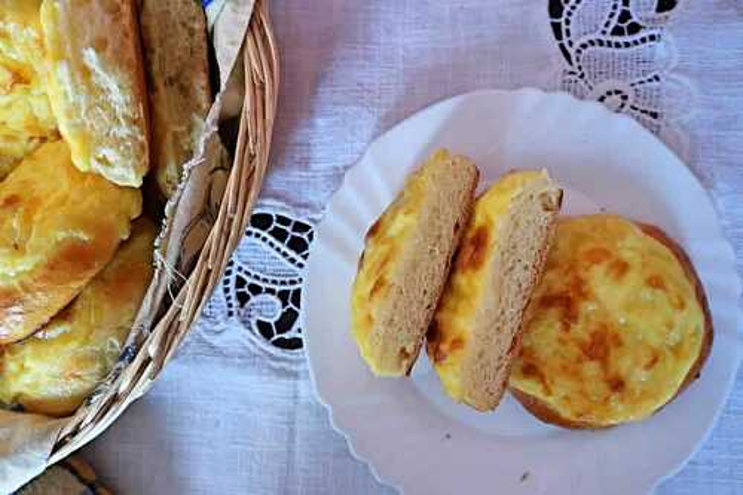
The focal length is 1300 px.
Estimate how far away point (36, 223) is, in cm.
59.0
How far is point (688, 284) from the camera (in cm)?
61.0
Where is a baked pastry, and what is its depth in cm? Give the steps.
Location: (494, 287)
Opposite edges: (455, 400), (529, 171)
Apparent size = √((529 - 455)² + (400 - 171)²) = 241 px
True size ≈ 11.2 cm
Depth = focal length · true size / apparent size = 1300 · 11.2 / 241 = 60.4 cm
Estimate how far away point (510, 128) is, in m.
0.640
